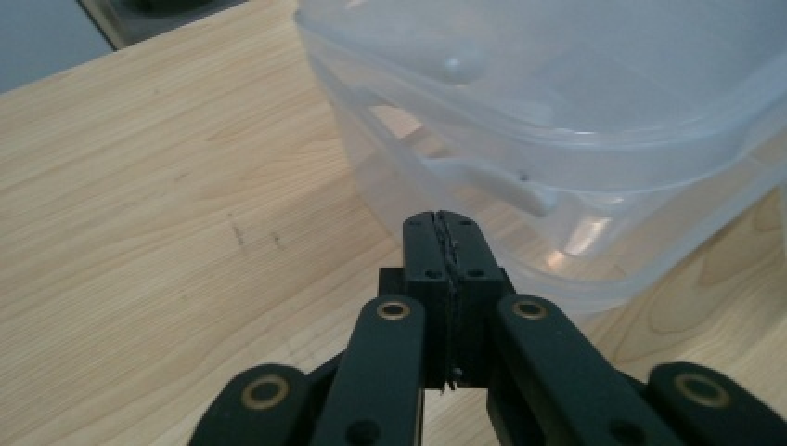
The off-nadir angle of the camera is 33 deg.
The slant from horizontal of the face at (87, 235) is 0 deg.
